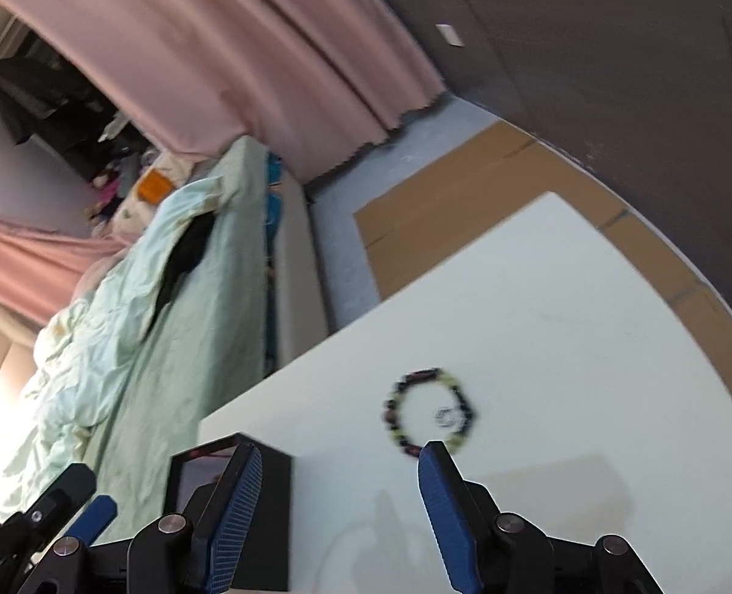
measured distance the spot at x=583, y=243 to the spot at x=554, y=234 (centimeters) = 2.5
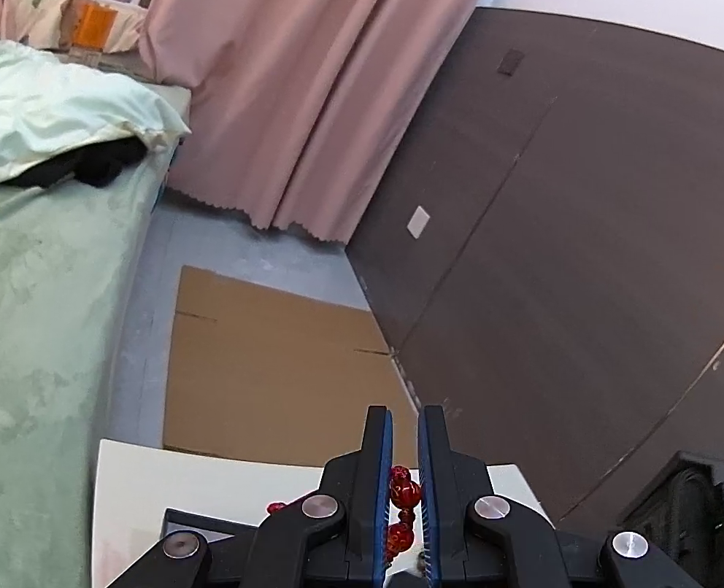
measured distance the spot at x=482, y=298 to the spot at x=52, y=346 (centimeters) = 98.0
